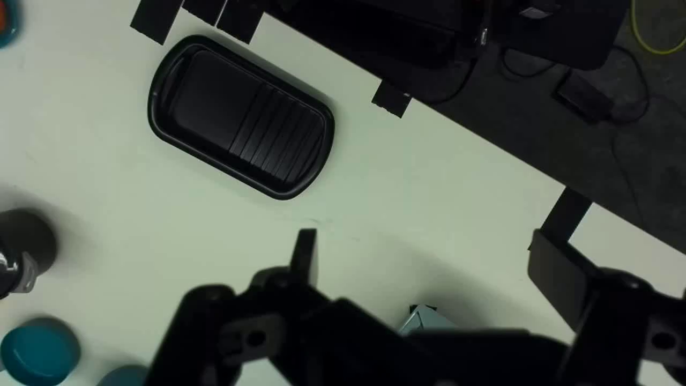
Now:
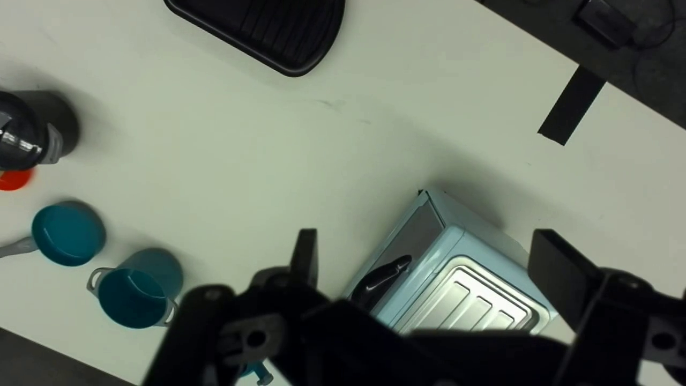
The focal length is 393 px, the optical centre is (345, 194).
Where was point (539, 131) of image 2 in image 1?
[528, 248]
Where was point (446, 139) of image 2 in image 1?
[436, 256]
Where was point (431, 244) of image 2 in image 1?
out of view
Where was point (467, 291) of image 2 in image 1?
out of view
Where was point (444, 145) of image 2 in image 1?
[434, 261]
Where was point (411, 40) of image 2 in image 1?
[400, 162]
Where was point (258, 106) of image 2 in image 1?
[245, 224]
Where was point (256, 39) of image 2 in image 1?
[244, 162]
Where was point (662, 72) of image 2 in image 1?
[639, 145]
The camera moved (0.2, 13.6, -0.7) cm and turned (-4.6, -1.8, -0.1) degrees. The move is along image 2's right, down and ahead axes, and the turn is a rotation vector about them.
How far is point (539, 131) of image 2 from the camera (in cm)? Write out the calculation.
In image 1: (528, 248)
Lens distortion: small
Corrected for the turn = (528, 248) rotated by (4.6, 1.8, 0.1) degrees = (542, 217)
Parallax in y = 217 - 131 = 86 px
Pixels from centre = 217 - 194 = 23 px
Depth = (focal length * move down - pixels from centre * move ahead) / parallax = (393 * 13.6 - 23 * (-0.7)) / 86 = (5344.8 - (-16.1)) / 86 = 5360.9 / 86 = 62.3 cm
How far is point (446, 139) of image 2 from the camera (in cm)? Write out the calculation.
In image 1: (436, 256)
Lens distortion: small
Corrected for the turn = (436, 256) rotated by (4.6, 1.8, 0.1) degrees = (448, 225)
Parallax in y = 225 - 139 = 86 px
Pixels from centre = 225 - 194 = 31 px
Depth = (focal length * move down - pixels from centre * move ahead) / parallax = (393 * 13.6 - 31 * (-0.7)) / 86 = (5344.8 - (-21.7)) / 86 = 5366.5 / 86 = 62.4 cm
